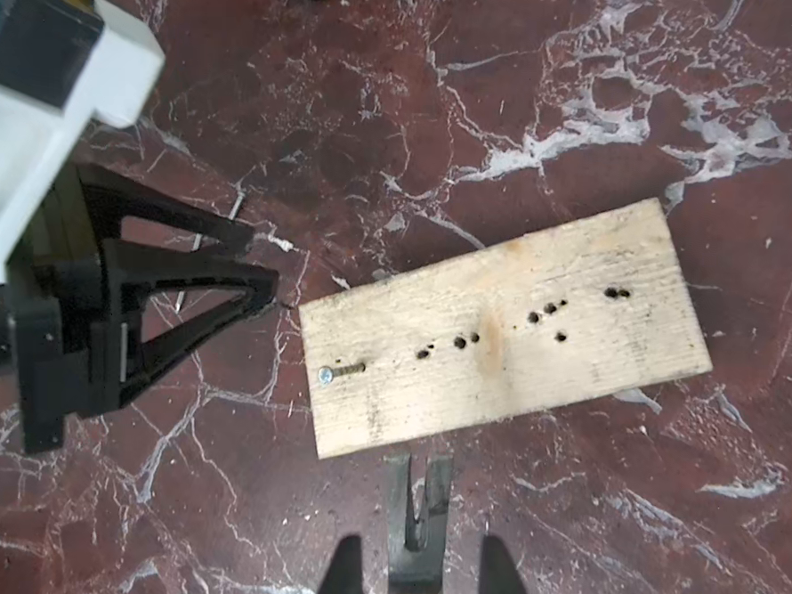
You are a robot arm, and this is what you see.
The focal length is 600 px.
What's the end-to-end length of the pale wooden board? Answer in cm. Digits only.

19.9

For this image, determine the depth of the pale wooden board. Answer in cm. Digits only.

28.1

